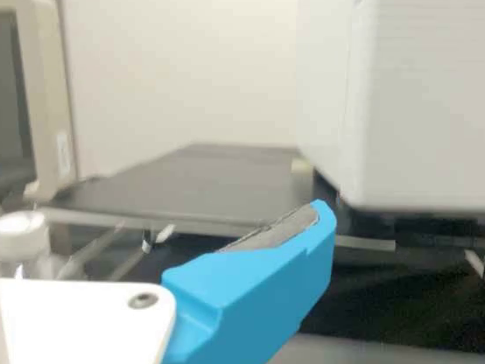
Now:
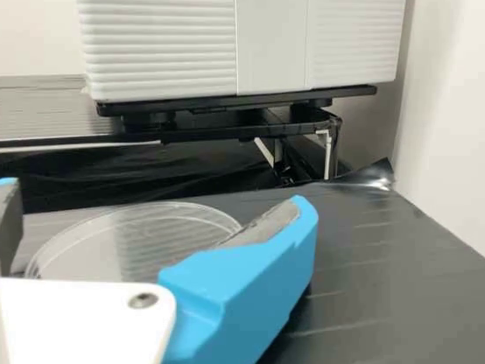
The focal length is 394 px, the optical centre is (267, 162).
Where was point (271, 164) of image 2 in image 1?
[480, 273]
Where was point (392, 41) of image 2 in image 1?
out of view
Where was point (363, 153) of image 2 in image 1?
out of view
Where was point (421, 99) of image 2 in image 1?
out of view
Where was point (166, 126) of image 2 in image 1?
[401, 230]
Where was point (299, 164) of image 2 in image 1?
out of view
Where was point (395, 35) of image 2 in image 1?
out of view
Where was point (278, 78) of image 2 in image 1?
out of view
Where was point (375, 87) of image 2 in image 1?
out of view
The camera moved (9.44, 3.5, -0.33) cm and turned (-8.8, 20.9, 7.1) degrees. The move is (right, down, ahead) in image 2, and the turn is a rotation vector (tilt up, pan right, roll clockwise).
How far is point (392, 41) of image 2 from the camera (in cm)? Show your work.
Match in image 1: out of view, so can't triangulate
Estimated depth ≈ 40.0 cm
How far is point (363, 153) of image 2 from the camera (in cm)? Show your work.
Match in image 1: out of view, so can't triangulate
Estimated depth ≈ 56.7 cm
